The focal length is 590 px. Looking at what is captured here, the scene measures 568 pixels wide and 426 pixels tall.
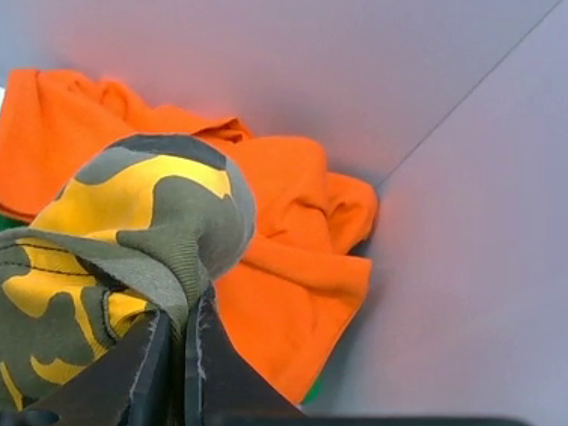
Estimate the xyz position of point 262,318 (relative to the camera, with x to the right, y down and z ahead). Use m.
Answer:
(-0.020, 0.099, 0.549)

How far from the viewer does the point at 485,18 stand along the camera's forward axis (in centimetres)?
52.5

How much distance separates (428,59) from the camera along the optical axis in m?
0.56

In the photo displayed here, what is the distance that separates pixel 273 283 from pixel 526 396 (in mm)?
248

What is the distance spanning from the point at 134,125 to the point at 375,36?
0.817 ft

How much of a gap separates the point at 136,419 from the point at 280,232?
49.4cm

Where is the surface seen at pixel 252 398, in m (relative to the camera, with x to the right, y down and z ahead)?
(-0.005, 0.026, 0.083)

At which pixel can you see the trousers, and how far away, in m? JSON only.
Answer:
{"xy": [148, 216], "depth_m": 0.142}

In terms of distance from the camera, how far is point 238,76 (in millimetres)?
604

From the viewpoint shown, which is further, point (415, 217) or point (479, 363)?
point (415, 217)

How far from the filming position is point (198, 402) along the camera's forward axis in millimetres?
81

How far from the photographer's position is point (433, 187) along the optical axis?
22.66 inches

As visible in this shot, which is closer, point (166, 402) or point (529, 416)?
point (166, 402)

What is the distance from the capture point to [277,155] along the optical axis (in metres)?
0.60

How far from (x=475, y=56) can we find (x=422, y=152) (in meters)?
0.11

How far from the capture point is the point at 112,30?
574 mm

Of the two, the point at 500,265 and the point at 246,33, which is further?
the point at 246,33

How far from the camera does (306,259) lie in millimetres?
551
